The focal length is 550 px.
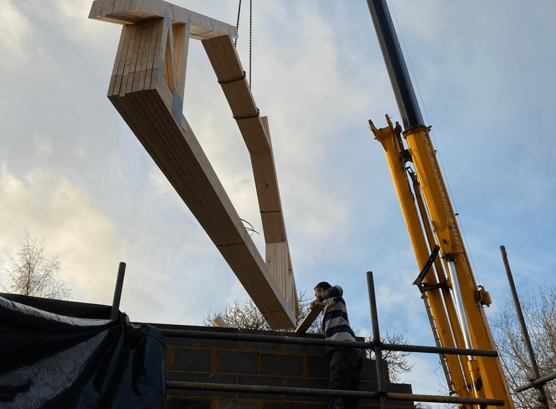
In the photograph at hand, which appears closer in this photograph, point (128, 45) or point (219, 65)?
point (128, 45)

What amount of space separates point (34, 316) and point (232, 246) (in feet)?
8.29

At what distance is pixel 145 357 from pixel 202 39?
130 inches

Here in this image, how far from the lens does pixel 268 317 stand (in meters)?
6.50

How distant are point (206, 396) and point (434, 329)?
3440 millimetres

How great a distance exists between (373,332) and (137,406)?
2.00 meters

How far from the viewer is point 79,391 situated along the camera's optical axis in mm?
2669

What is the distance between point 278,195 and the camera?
6752mm

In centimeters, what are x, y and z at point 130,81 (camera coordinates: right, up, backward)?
(-92, 77, -338)

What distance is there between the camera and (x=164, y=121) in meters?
3.59

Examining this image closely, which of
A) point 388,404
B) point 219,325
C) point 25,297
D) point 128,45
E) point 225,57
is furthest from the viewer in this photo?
point 219,325

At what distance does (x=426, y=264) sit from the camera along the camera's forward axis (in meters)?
6.89

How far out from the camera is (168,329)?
13.1 feet

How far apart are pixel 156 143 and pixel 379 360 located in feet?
7.49

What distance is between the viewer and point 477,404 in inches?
174

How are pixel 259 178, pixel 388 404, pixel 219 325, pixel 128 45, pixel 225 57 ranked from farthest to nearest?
pixel 219 325
pixel 259 178
pixel 225 57
pixel 388 404
pixel 128 45

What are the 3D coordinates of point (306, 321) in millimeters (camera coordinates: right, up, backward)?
(267, -1114, -5230)

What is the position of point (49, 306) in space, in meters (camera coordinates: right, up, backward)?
(-1.30, -0.58, -3.08)

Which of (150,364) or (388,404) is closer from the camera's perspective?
(150,364)

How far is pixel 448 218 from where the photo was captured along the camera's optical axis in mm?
6883

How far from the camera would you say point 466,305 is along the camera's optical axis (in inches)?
252

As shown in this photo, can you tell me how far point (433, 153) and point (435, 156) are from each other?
6 centimetres

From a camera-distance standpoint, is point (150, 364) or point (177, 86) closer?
point (150, 364)
